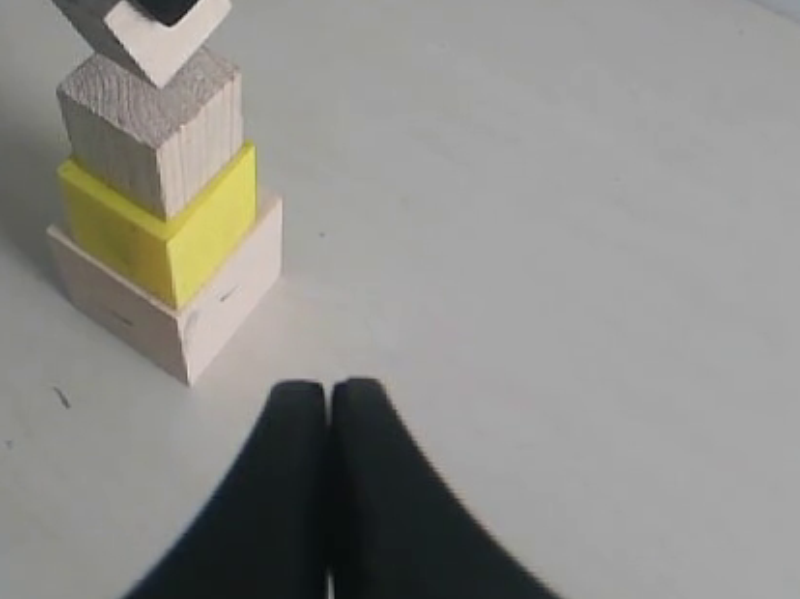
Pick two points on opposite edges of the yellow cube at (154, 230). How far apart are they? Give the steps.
Actual size ~ 8.1 cm
Opposite edges: (74, 238), (253, 222)
Apparent size = sqrt((253 - 74)**2 + (238 - 222)**2) = 180 px
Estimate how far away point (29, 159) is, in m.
0.567
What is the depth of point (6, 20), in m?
0.628
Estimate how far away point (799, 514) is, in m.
0.467
